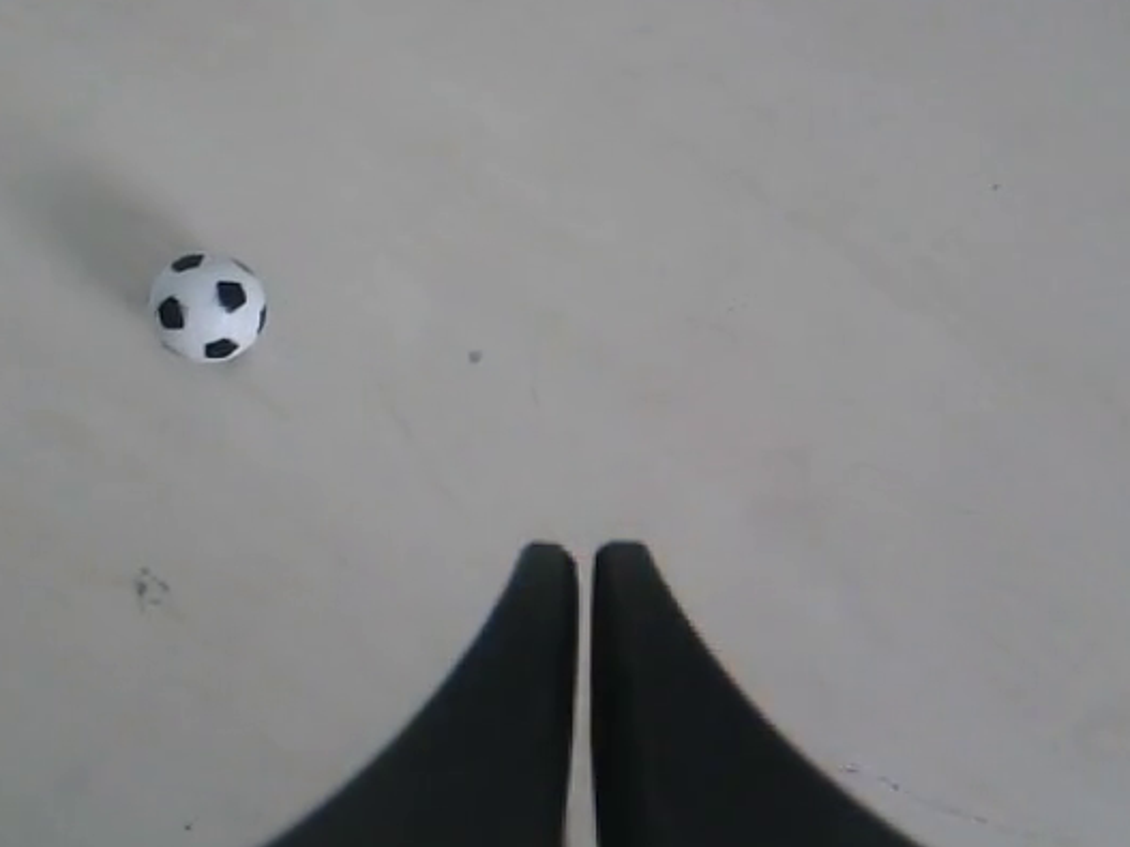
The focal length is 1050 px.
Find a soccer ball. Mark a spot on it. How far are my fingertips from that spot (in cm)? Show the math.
Where the fingertips would meet: pixel (595, 614), depth ≈ 12.0 cm
Soccer ball: pixel (209, 305), depth ≈ 32.3 cm
Ahead = object depth - fingertip depth = 32.3 - 12.0 = 20.3 cm
Right of the fingertips ≈ -11.8 cm
Down from the fingertips ≈ -4.1 cm
Straight-line distance = sqrt(ahead^2 + right^2 + down^2) = sqrt(20.3^2 + (-11.8)^2 + (-4.1)^2) = 23.8 cm
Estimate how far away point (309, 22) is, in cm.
38.8
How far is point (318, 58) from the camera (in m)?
0.38
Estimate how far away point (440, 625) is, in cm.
33.3
